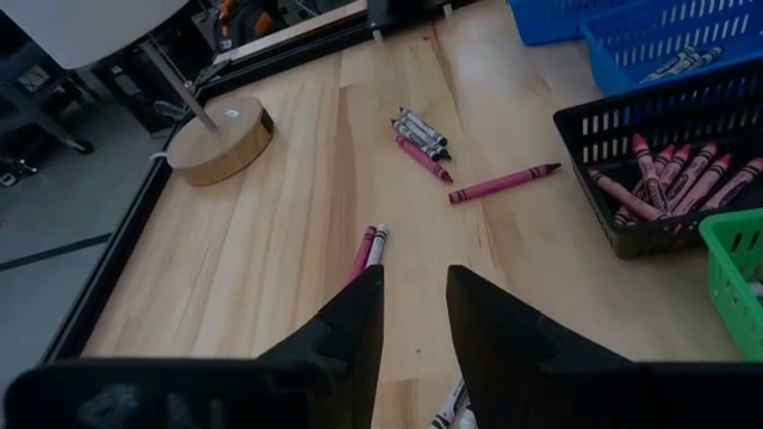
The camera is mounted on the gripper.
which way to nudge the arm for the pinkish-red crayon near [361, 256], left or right left
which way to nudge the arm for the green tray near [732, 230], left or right right
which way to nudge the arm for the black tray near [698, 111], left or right right
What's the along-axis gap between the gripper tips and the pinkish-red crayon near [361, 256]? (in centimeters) 18.7
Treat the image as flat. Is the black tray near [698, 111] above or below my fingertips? above
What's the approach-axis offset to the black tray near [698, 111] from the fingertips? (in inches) 7.0
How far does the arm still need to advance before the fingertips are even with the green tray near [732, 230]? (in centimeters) 7.7
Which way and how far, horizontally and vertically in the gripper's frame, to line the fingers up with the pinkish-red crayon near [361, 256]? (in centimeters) left 2.9; down 8.1
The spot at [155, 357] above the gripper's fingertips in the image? no
